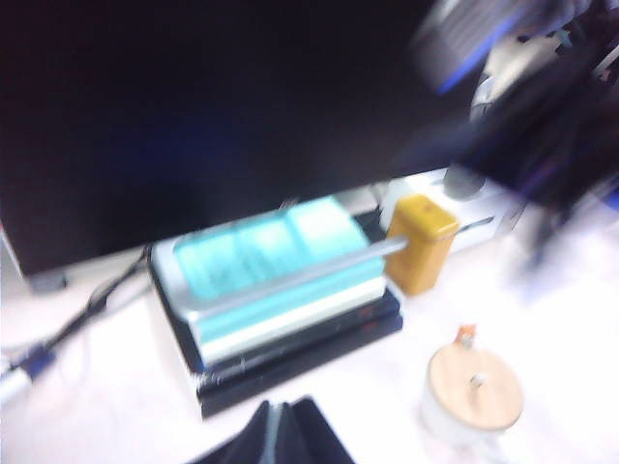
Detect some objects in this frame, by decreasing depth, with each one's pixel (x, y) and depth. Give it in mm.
yellow box: [429, 230]; 594 mm
teal box: [222, 261]; 555 mm
black book: [213, 398]; 496 mm
black monitor: [124, 125]; 351 mm

